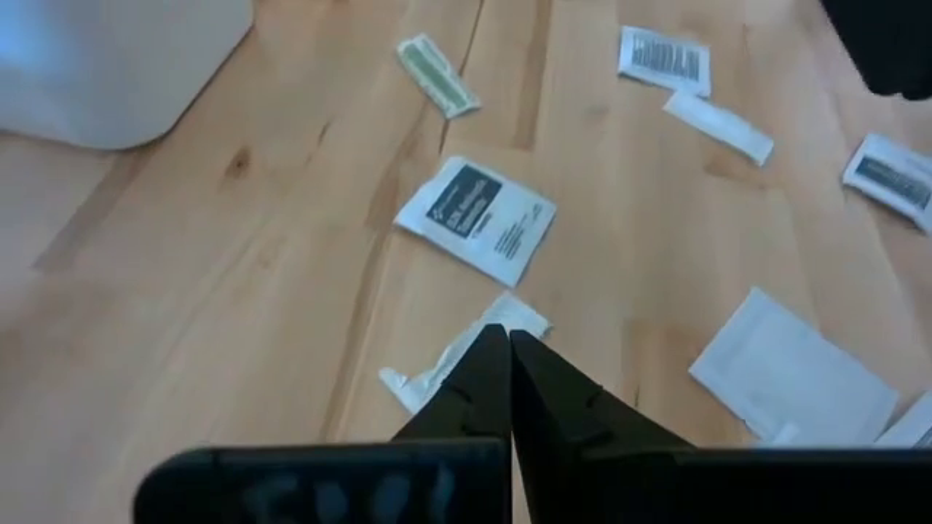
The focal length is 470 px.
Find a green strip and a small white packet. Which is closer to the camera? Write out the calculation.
Green strip: pixel (412, 56), depth ~ 25.7 cm
Small white packet: pixel (474, 211), depth ~ 20.4 cm
Depths: 20.4 < 25.7
Answer: small white packet
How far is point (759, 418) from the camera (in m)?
0.172
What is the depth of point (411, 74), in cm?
24.9
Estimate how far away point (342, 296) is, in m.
0.177
